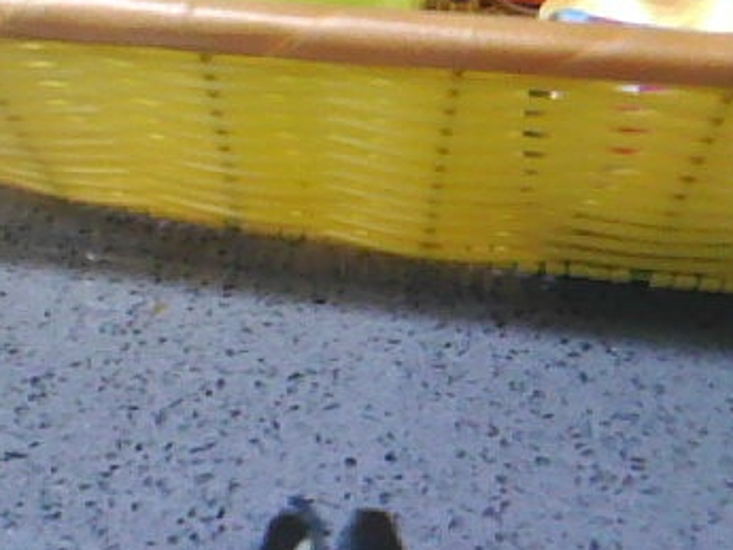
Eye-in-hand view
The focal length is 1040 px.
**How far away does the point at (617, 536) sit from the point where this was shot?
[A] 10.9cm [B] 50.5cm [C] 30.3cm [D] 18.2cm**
D

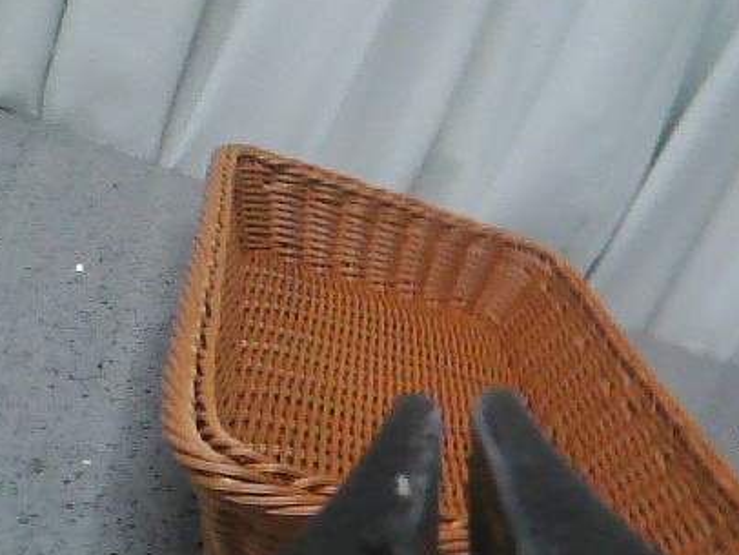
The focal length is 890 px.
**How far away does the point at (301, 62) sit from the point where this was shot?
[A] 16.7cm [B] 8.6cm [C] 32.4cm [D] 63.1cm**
D

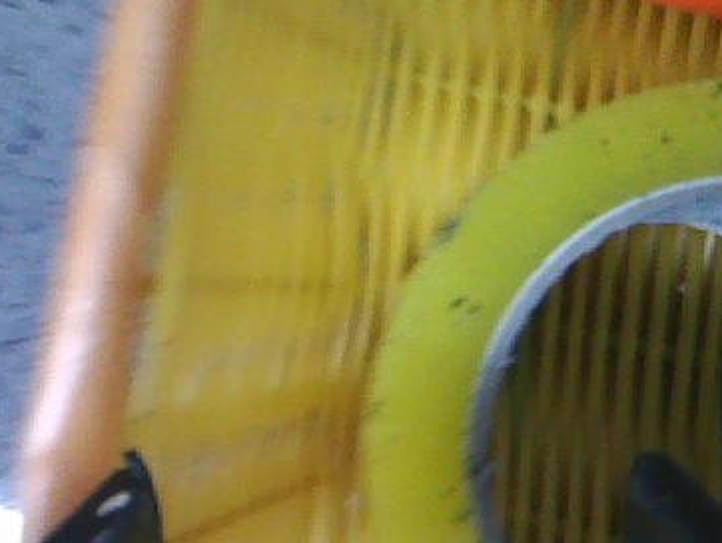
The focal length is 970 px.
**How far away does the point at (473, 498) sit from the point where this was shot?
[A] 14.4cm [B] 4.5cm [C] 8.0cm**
A

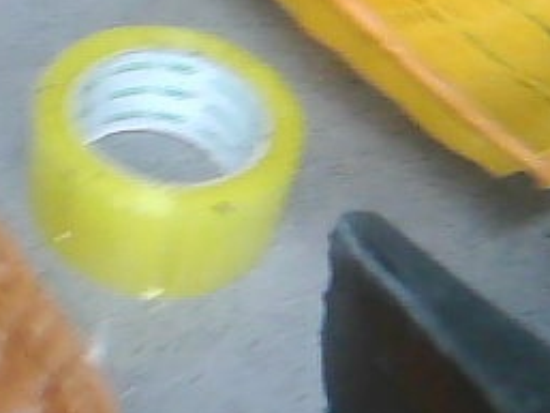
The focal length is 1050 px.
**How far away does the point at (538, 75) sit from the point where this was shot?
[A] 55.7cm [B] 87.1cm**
A

